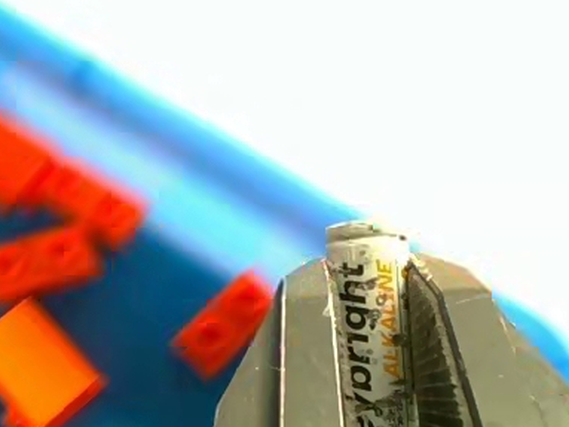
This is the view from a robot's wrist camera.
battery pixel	column 370, row 375
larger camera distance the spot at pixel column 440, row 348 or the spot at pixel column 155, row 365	The spot at pixel column 155, row 365.
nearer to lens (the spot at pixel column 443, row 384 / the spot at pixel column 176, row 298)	The spot at pixel column 443, row 384.
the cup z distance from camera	No cup visible.
